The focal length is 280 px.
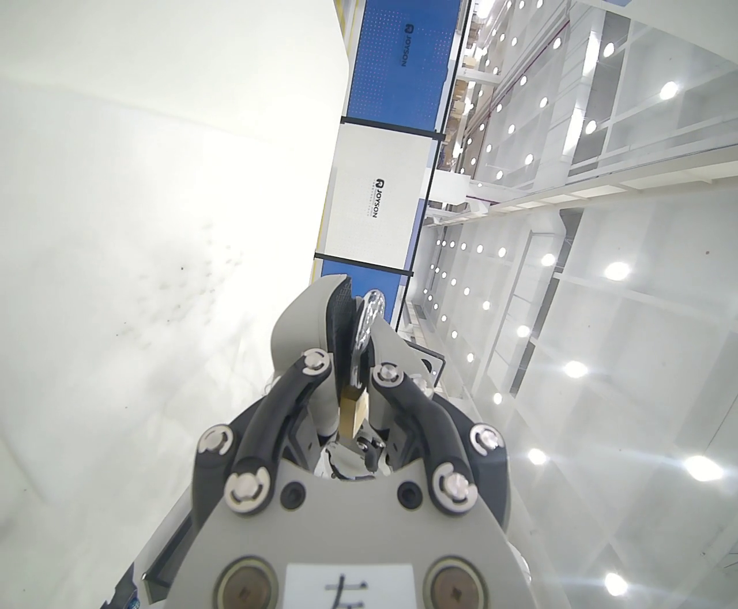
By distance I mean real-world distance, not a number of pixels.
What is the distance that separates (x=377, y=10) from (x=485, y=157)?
1075.9 centimetres

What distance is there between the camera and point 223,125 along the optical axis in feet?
0.665

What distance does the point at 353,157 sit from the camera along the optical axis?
9.132ft

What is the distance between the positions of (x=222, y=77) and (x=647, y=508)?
26.355 feet

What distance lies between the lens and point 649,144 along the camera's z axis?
524.0 centimetres

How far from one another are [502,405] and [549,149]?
26.810 ft

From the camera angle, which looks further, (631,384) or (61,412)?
(631,384)

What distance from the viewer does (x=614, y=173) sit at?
213.63 inches

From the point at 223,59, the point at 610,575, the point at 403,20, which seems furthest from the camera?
the point at 610,575

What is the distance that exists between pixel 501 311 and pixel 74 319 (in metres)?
11.213

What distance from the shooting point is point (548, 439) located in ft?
23.617

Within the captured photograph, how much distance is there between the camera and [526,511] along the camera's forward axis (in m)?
7.098

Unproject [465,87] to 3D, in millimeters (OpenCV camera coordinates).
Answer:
(4540, -9205, 11303)

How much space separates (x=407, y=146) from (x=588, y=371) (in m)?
7.073

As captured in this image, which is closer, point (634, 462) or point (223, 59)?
point (223, 59)

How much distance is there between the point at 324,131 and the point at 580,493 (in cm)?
881.2

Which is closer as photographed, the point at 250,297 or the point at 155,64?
the point at 155,64

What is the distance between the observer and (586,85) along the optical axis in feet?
22.068

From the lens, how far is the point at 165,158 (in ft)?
0.524

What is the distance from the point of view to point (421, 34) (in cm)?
239.7

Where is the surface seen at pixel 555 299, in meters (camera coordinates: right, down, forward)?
(5.755, -0.149, 7.904)

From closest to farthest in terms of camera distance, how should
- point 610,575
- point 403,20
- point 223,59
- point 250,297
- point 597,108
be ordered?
point 223,59 → point 250,297 → point 403,20 → point 610,575 → point 597,108

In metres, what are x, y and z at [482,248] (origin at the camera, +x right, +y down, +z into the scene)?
(5.363, -2.416, 11.852)
